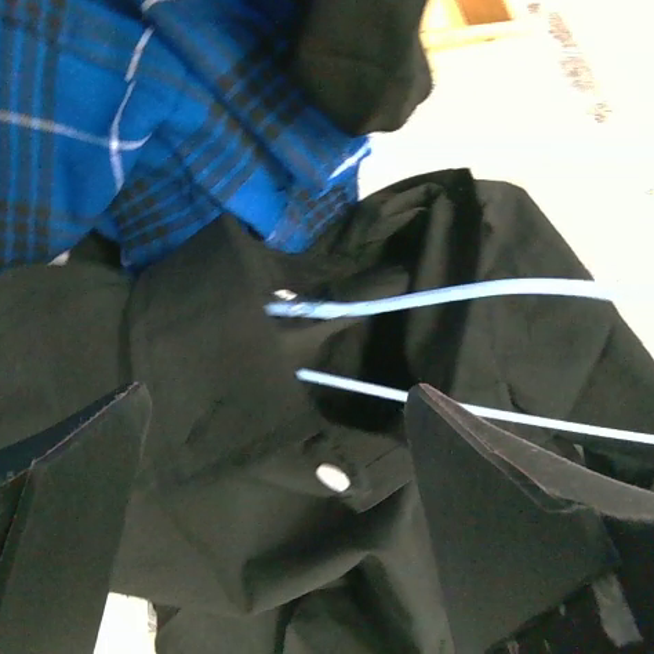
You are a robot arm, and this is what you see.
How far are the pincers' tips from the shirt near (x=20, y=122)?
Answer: About 0.214 metres.
